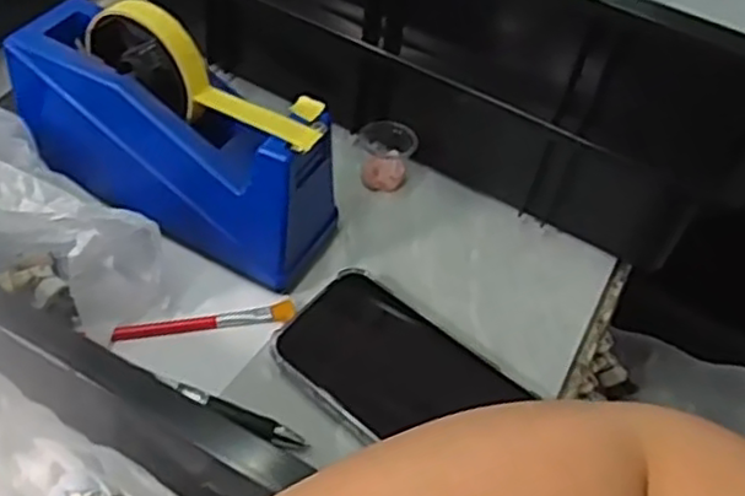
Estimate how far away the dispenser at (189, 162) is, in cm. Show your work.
Edges: (7, 38), (336, 229)
True size ≈ 22.7 cm
Apparent size = √((336 - 7)² + (229 - 38)²) = 380 px
Focal length ≈ 790 px
Distance = focal length × true size / apparent size = 790 × 22.7 / 380 = 47.2 cm
